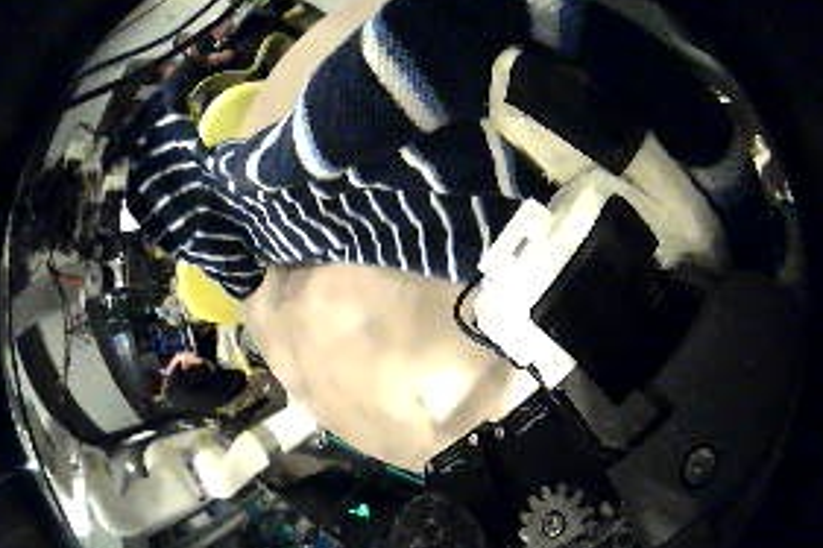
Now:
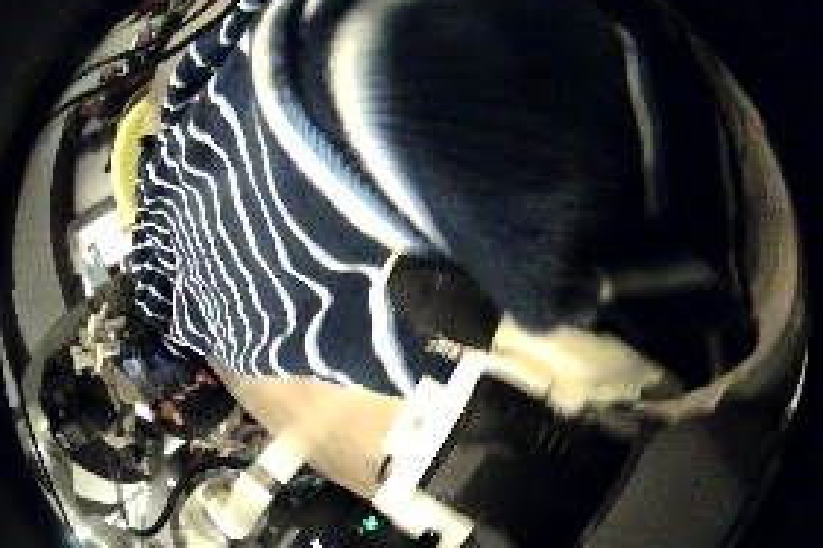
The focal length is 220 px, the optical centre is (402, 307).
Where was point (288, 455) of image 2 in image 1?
[298, 418]
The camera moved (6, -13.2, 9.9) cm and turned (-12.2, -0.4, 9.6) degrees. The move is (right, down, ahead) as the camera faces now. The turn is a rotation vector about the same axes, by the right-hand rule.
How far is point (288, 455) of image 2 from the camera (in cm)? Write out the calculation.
Same point in image 1: (298, 418)
Lens distortion: too large to triangulate
Depth ≈ 42.6 cm
